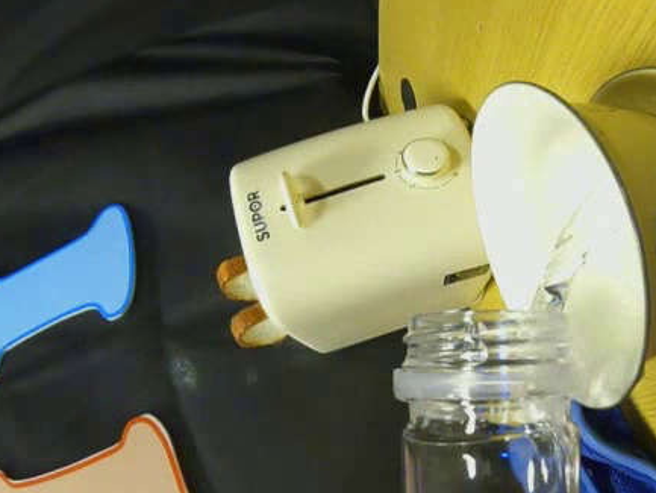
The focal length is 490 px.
Q: Where along the depth axis is point <253, 169>, counting from the camera? (Unit: meters) Just the number.
A: 0.385
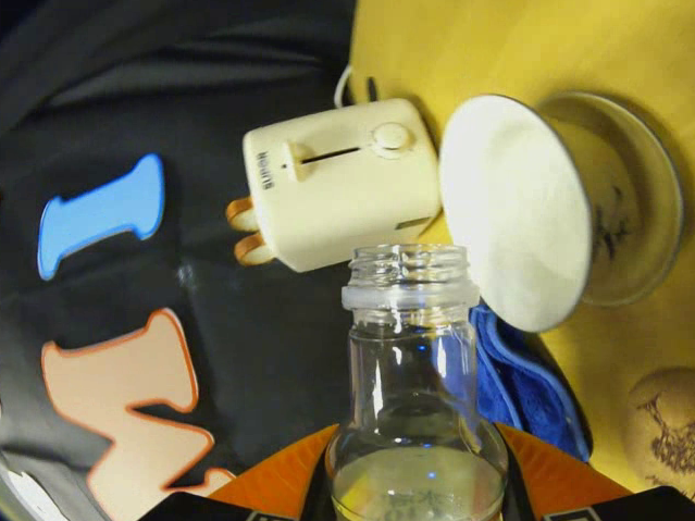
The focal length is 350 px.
Q: Where along the depth axis is point <679, 131>, counting from the camera? (Unit: meters) Just the number.
A: 0.078
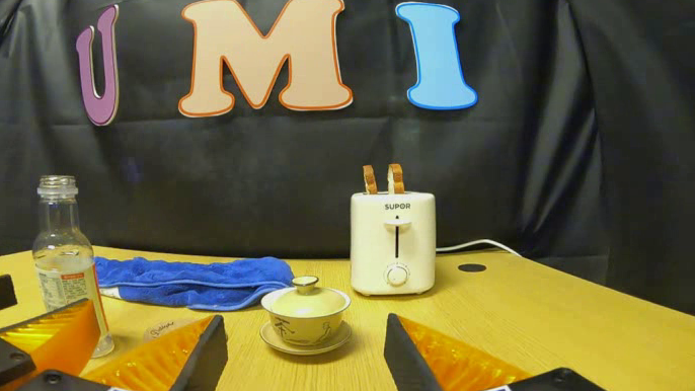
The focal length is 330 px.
Q: Where along the depth axis is point <194, 372>, counting from the camera? (Unit: meters) Just the number.
A: 0.090
